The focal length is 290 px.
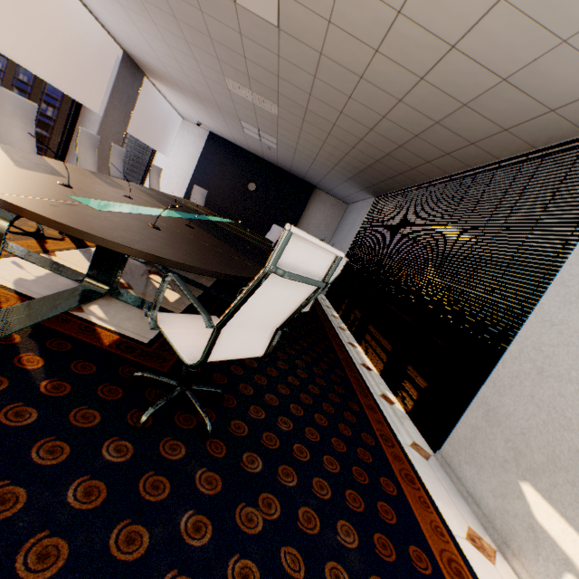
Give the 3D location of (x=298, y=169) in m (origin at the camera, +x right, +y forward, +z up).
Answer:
(0.27, 9.02, 3.73)

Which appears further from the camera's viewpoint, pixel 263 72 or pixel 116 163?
pixel 116 163

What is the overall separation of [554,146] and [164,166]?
34.4 feet

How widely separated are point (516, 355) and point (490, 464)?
2.68ft

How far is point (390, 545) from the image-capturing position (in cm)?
144

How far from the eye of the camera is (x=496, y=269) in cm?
279

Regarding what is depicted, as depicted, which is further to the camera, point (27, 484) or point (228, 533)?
point (228, 533)

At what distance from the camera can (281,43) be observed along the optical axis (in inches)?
129

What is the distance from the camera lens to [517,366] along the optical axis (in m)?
2.17

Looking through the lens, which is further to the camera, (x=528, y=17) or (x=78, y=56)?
(x=78, y=56)

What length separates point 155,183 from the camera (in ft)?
21.6

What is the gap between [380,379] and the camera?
12.2ft

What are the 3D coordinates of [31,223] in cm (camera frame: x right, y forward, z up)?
(-283, 317, 72)

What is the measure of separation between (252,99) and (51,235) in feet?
13.4

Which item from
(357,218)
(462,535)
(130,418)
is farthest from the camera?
(357,218)

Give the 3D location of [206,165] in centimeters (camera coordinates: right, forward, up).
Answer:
(-285, 997, 428)

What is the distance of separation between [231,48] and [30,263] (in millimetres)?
3652

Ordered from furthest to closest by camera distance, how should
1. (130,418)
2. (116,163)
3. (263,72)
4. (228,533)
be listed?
(116,163) > (263,72) > (130,418) > (228,533)

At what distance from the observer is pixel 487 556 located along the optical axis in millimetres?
1676

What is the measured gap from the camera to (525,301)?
2363 mm

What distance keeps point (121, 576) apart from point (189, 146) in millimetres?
11214

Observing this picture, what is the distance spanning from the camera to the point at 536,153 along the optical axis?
295 centimetres

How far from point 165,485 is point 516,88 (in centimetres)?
360
